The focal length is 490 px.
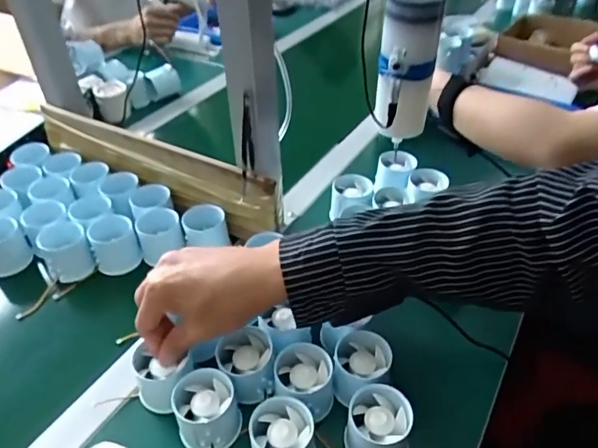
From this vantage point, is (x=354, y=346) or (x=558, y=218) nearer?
(x=558, y=218)

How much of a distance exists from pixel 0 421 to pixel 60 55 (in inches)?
18.37

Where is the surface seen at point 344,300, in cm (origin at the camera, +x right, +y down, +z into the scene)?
(3.8, 6.3, 40.7)

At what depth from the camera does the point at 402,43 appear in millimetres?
459

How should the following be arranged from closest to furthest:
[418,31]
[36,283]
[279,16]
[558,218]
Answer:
1. [558,218]
2. [418,31]
3. [36,283]
4. [279,16]

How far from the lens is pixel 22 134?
77.8 cm

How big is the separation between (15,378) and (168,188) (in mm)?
282

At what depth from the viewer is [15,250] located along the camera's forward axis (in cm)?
61.8

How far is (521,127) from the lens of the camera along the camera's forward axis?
68.5cm

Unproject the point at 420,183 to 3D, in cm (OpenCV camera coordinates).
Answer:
(16.1, -5.4, 65.4)

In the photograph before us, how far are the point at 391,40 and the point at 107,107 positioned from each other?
633 millimetres

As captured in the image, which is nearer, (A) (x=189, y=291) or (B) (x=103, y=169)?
(A) (x=189, y=291)

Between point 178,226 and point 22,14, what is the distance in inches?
13.69

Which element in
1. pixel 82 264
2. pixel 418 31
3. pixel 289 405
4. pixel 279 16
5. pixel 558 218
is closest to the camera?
pixel 558 218

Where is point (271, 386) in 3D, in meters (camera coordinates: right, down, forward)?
(-0.025, 0.152, 0.460)

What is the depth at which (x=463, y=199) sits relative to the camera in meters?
0.40

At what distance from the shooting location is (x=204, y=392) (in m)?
0.43

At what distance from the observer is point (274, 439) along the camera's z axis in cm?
39.9

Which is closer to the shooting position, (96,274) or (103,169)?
(96,274)

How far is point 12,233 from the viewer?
613mm

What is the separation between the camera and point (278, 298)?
0.39m

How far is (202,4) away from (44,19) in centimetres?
20.5

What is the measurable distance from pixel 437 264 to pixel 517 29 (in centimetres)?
96.7
